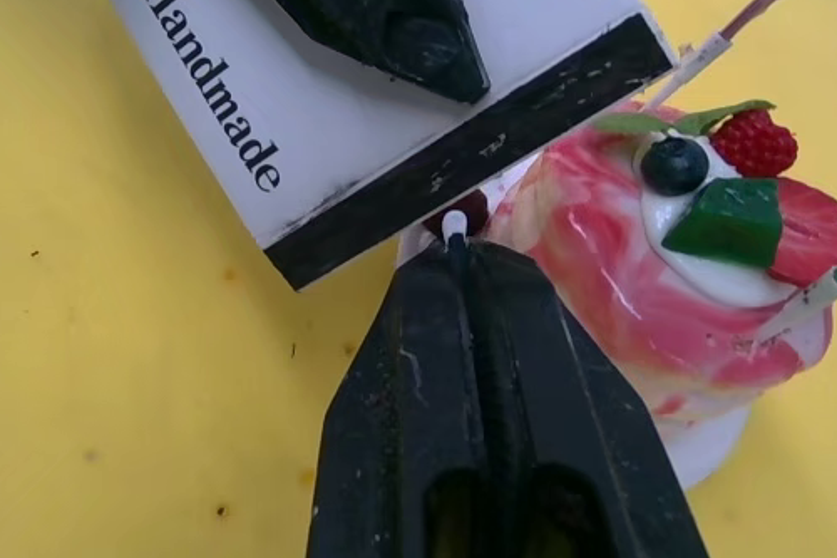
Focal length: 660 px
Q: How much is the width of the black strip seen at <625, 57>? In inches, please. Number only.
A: 0.4
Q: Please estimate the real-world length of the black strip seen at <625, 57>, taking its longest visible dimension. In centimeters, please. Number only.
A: 7.9
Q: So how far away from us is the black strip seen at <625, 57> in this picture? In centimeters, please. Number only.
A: 10.5
